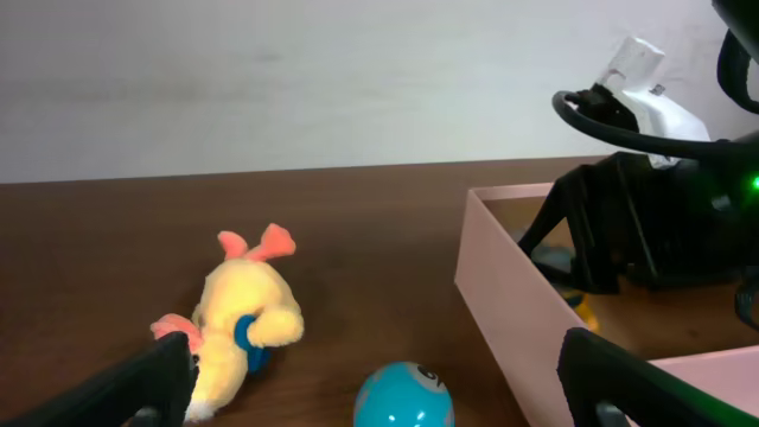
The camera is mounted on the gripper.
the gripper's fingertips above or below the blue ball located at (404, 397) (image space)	Above.
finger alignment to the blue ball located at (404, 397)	Right: 1 centimetre, down: 11 centimetres.
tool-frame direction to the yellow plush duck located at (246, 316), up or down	It's down in the gripper's frame.
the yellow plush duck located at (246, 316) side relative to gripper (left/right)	Left.
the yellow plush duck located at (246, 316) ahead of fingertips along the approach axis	14 centimetres.
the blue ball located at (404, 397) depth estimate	21 centimetres.
